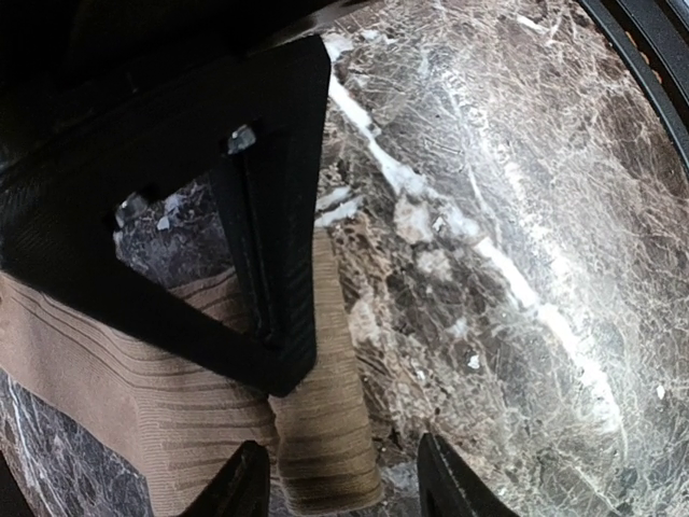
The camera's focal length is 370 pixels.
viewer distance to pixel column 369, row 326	10.8 cm
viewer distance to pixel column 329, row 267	10.9 cm
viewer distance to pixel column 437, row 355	10.3 cm
